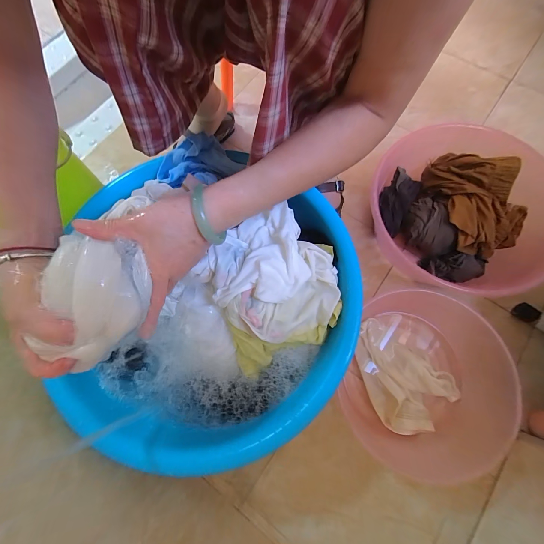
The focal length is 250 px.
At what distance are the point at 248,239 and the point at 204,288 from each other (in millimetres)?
107

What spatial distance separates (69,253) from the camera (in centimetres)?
24.8

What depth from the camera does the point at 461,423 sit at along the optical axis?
43.5 centimetres

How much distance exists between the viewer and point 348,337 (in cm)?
36.5

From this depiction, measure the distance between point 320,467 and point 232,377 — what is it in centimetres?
25.0

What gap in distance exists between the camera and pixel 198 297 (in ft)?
1.303

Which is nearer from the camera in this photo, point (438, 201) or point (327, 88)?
point (327, 88)

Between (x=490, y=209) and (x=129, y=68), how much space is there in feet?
2.005

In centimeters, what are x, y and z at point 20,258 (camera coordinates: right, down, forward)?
(-24.9, -1.4, 24.9)

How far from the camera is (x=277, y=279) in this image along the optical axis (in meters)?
0.349

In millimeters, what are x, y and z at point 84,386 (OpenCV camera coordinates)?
(-282, 172, 378)

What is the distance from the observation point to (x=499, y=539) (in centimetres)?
41.1

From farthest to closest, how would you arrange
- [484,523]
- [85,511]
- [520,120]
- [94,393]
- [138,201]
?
[520,120] > [484,523] > [94,393] > [85,511] > [138,201]

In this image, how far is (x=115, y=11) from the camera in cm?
22.2

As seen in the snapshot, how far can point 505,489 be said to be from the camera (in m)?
0.437

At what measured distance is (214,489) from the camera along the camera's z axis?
1.498 feet

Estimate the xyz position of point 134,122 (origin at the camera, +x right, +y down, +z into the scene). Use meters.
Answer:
(-0.170, -0.185, 0.311)

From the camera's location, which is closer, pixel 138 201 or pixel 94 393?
pixel 138 201

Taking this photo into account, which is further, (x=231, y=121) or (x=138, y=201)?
(x=231, y=121)

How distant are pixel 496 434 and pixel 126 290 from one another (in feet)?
1.858

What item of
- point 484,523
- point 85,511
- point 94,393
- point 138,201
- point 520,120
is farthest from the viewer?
point 520,120

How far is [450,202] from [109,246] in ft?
1.917

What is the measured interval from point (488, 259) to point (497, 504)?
0.443m
